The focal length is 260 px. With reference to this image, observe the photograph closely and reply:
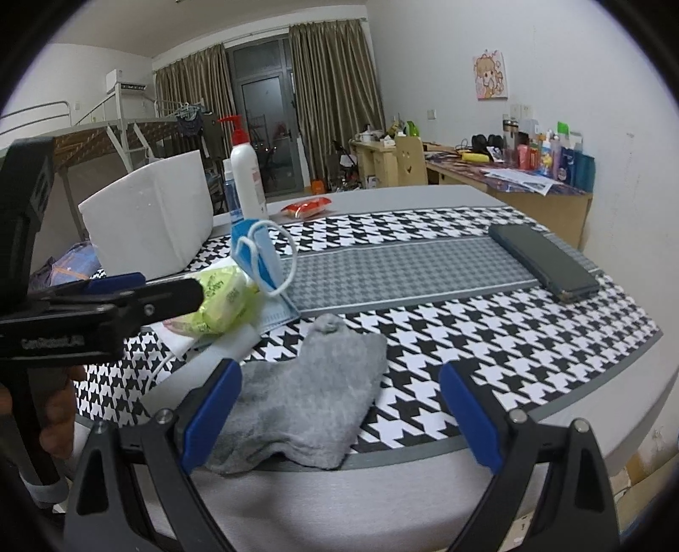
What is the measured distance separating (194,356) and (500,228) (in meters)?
0.370

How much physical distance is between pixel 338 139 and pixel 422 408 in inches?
151.16

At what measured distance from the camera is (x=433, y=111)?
1.712 metres

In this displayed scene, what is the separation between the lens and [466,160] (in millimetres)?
901

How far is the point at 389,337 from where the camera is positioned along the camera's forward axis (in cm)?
18.1

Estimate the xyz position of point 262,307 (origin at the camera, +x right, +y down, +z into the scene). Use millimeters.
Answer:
(-67, 16, 214)

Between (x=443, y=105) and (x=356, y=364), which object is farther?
(x=443, y=105)

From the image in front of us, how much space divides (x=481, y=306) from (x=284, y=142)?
3998 millimetres

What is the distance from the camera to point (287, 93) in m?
2.953

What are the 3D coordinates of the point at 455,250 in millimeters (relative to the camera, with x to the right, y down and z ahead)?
(133, -44, 277)

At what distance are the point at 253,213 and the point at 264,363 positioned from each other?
0.998 ft

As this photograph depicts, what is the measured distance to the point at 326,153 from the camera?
333.5 cm

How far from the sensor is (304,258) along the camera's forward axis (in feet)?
0.982

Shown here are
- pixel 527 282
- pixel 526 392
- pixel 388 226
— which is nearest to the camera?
pixel 526 392

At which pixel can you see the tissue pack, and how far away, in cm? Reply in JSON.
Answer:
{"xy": [221, 299], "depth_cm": 16.9}

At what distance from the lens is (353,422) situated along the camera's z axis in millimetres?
119

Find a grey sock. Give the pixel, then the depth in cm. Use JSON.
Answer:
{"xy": [306, 407], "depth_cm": 12.9}

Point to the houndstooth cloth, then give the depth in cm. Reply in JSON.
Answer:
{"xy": [467, 331], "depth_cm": 17.5}

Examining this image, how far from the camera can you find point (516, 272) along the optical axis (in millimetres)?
227

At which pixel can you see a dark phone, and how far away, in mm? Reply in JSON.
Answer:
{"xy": [542, 263], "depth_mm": 213}

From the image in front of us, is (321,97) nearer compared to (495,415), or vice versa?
(495,415)
